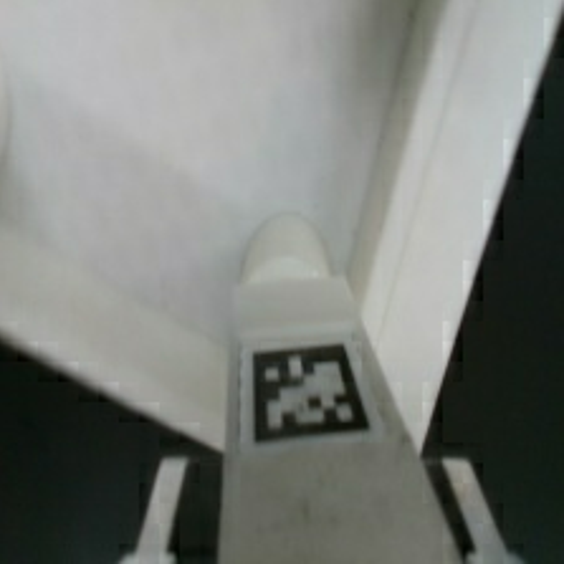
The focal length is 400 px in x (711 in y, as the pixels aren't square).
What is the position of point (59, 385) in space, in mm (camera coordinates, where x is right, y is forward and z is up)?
(-86, 156, -23)

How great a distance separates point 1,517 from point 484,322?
200 mm

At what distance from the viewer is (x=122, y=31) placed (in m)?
0.128

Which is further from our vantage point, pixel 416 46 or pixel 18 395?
pixel 18 395

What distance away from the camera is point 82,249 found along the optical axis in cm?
14.2

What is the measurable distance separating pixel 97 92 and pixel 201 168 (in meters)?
0.036

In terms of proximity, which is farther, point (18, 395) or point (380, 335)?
point (18, 395)

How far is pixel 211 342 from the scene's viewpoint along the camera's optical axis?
147mm

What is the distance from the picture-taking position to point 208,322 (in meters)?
0.147

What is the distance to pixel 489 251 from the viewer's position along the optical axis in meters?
0.140

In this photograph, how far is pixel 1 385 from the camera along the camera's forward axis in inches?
6.15

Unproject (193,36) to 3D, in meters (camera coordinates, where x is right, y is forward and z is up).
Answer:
(-0.028, 0.128, 0.044)

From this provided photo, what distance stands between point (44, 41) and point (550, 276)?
6.98 inches

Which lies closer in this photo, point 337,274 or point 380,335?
point 380,335

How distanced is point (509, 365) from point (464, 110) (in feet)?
0.235

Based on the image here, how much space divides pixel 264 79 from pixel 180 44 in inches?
1.08

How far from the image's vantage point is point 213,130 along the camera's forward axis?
133mm

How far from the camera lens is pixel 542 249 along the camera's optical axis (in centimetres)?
13.9

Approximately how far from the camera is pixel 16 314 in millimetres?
119

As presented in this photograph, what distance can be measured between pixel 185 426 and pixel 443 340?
7.9 centimetres

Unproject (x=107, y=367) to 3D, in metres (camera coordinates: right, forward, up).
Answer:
(-0.052, 0.121, -0.015)
